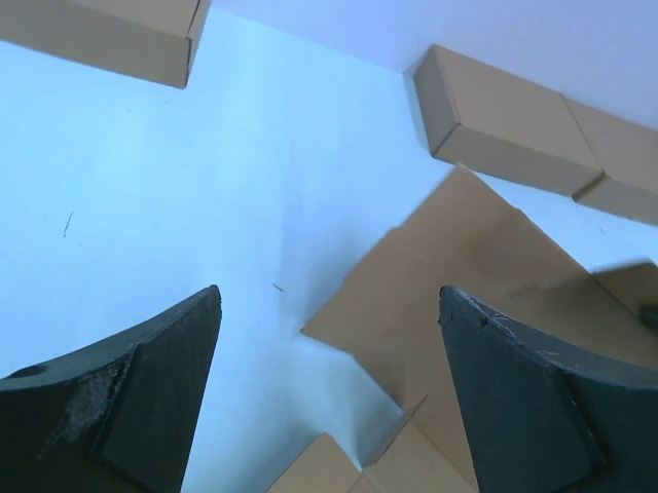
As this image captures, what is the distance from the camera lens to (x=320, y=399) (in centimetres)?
32.4

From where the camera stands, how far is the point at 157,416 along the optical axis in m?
0.097

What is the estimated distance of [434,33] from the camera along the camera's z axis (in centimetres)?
59.2

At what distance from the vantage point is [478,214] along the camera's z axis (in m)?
0.272

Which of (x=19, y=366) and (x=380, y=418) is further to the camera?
(x=380, y=418)

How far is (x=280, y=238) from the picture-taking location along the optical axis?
39.2 centimetres

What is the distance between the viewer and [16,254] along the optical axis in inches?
11.74

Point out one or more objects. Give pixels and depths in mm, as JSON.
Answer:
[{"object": "paper box", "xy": [483, 277], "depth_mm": 291}]

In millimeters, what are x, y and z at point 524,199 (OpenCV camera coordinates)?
(279, -72, 580)

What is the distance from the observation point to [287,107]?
497 mm

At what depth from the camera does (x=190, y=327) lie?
0.120 meters

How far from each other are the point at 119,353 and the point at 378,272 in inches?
8.56

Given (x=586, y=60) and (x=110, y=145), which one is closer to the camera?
(x=110, y=145)

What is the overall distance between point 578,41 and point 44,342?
30.19 inches

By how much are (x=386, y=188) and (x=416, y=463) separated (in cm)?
29.6

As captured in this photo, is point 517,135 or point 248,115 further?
point 517,135

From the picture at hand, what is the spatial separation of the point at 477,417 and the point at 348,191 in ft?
1.199

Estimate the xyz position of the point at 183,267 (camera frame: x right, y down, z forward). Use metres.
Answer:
(-0.126, 0.015, 0.340)
